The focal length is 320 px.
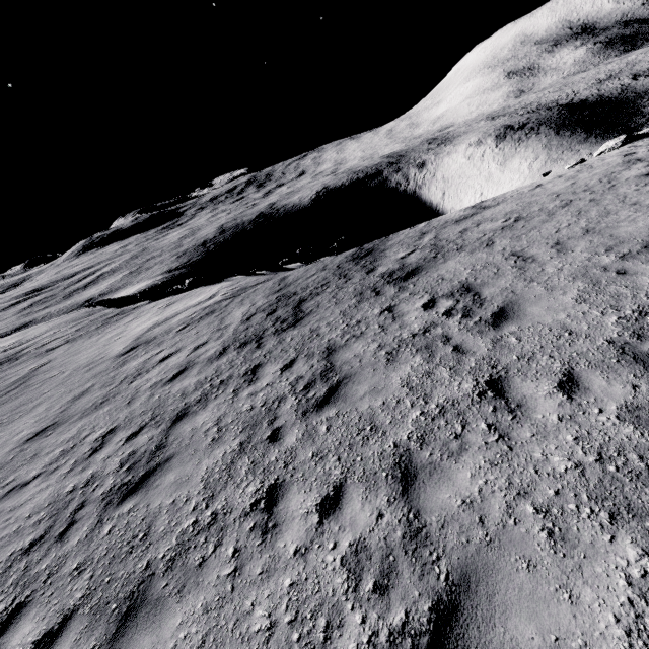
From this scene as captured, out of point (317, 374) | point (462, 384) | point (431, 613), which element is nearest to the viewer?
point (431, 613)

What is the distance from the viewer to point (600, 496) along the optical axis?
12.1 feet

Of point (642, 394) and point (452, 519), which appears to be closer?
point (452, 519)

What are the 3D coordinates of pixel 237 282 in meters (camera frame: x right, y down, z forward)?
(-5.19, -2.52, 19.42)

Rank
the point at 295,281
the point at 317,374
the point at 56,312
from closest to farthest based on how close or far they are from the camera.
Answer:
1. the point at 317,374
2. the point at 295,281
3. the point at 56,312

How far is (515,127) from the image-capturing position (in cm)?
7550

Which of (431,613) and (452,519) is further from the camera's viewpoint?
(452,519)

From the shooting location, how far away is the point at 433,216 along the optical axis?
78.9 meters

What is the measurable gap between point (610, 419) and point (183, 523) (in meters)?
6.53

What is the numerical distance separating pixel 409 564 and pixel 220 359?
25.7 feet

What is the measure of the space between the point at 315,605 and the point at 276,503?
5.03 ft

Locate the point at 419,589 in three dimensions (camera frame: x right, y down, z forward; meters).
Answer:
(1.02, 2.86, 3.50)

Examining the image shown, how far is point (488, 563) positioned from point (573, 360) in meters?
3.72

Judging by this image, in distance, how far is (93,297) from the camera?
79.4 metres

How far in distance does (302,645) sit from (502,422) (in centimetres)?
380

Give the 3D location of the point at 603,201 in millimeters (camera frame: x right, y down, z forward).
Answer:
(9329, -4114, 10836)

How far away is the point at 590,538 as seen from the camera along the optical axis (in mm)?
3387

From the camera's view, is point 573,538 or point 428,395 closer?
point 573,538

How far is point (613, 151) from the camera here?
17.5m

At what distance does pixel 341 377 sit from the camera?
7.23 metres

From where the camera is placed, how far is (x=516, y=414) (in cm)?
496

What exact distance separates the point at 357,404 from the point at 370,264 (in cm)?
808

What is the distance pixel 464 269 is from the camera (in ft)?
32.4
